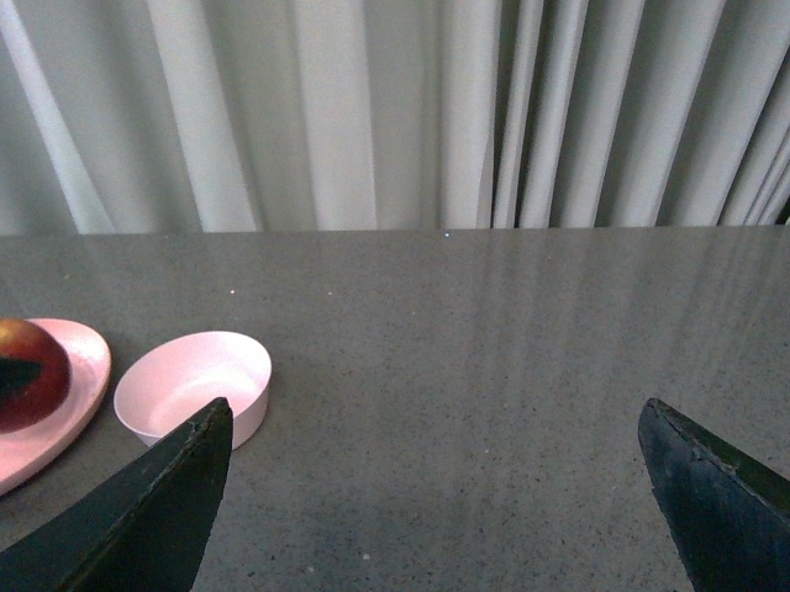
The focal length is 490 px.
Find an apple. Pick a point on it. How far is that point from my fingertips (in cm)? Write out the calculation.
Where the fingertips would meet: at (434, 412), depth ≈ 10.0 cm
Apple: at (31, 403), depth ≈ 36.2 cm
Forward = object depth − fingertip depth = 36.2 − 10.0 = 26.2 cm
Right of the fingertips ≈ -27.9 cm
Down from the fingertips ≈ 5.4 cm
Total distance = √(forward² + right² + down²) = √(26.2² + (-27.9)² + 5.4²) = 38.7 cm
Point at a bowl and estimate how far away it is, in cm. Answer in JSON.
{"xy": [195, 369], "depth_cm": 44.2}
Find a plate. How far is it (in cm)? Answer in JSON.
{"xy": [29, 449], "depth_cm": 37.9}
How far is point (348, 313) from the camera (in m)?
0.546
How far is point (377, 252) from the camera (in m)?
0.680
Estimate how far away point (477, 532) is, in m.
0.327
